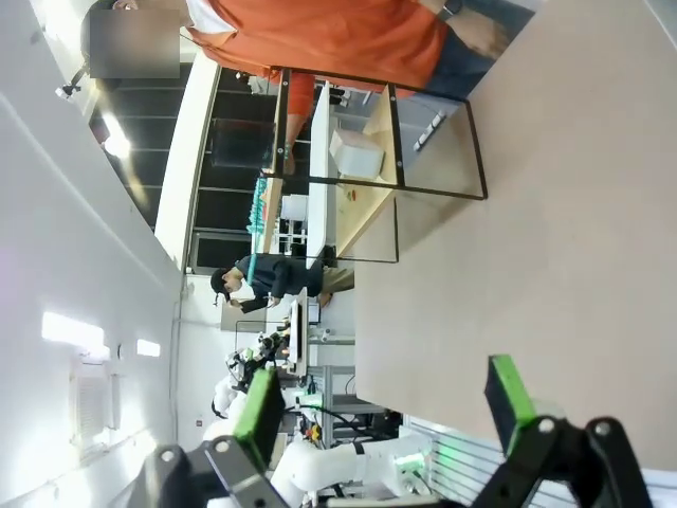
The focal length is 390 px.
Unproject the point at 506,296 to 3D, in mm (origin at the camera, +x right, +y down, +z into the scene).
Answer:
(248, 44, 510)

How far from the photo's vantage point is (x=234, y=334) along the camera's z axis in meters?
5.342

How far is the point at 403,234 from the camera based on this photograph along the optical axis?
2.980 feet

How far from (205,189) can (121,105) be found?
1945mm

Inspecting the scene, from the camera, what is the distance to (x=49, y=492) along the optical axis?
1860 millimetres

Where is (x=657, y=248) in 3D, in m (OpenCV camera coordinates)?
(0.303, -0.016, 0.267)

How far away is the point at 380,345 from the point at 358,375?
9.57 inches

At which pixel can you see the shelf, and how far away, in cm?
(376, 201), 62.7 cm

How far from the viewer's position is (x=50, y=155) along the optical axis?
196.6cm

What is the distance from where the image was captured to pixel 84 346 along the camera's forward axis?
2.738 meters

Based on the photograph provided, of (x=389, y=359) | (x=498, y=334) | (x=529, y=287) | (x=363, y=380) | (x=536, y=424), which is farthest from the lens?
(x=363, y=380)

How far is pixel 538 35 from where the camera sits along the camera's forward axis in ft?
1.353

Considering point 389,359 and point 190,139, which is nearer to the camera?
point 389,359

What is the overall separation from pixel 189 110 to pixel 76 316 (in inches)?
142.46

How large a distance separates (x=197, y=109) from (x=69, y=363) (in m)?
4.000

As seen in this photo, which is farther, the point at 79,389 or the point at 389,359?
the point at 79,389

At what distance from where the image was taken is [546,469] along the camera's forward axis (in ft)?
0.280

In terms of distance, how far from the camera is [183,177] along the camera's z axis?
5.026 metres
